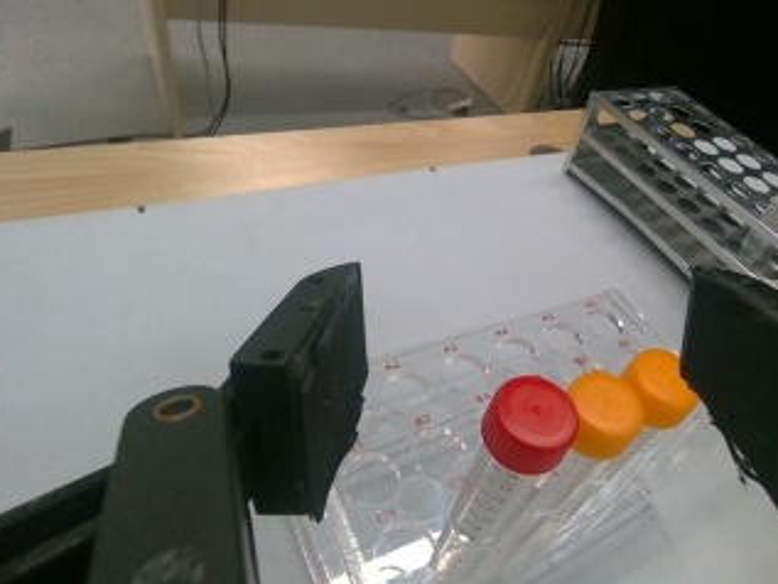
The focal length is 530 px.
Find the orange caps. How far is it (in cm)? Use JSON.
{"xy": [631, 398], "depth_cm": 13.9}
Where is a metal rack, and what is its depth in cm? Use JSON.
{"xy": [737, 172], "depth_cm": 36.4}
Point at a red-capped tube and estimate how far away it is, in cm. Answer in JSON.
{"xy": [528, 425], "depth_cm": 11.8}
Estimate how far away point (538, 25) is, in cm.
175.5
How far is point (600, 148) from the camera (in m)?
0.42
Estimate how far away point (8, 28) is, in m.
1.70
